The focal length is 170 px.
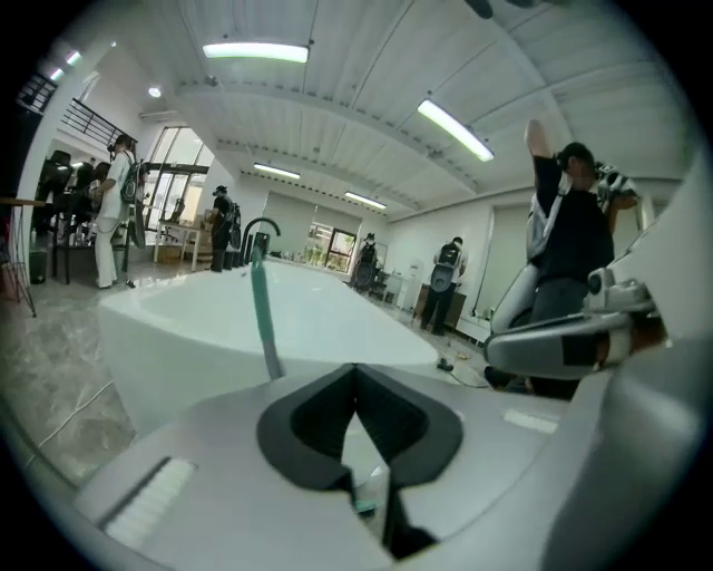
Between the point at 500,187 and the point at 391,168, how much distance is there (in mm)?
2088

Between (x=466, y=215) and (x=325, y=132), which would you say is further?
(x=466, y=215)

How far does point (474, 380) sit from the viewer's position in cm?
125.4

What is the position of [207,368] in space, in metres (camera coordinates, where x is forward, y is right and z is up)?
(0.181, -0.212, -0.119)

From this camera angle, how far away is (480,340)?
7.683 feet

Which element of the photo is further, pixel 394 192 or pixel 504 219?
pixel 394 192

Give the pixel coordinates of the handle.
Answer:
(264,325)

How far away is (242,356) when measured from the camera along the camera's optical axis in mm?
198

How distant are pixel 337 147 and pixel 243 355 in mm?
3723

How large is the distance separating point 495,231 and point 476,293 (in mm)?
1214

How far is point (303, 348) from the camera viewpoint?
0.265 m

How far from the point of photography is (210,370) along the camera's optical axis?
183 mm

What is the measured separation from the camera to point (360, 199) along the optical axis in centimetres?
406.7

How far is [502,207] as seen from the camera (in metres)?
2.332

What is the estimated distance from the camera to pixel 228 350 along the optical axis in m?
0.193

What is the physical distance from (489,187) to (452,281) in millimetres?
1933

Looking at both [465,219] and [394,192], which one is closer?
[465,219]

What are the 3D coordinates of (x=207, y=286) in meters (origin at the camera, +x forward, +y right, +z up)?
(0.392, -0.422, 0.000)
